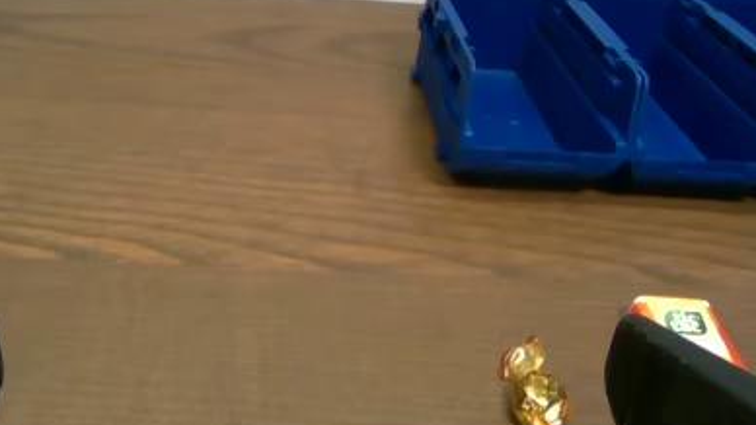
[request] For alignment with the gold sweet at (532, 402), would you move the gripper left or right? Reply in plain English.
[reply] Relative to the end effector, the gold sweet at (532, 402) falls on the right.
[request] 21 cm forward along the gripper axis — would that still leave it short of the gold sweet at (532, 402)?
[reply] No.
